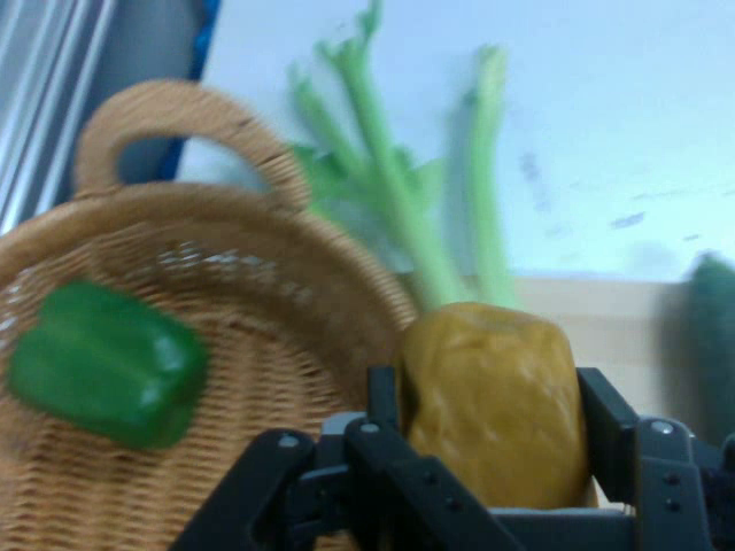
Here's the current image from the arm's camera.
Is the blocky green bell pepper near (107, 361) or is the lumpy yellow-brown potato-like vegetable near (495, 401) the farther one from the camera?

the blocky green bell pepper

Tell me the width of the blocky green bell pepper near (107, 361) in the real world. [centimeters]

7.8 centimeters

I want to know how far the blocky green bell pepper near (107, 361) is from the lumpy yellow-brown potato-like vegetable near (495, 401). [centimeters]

19.3 centimeters

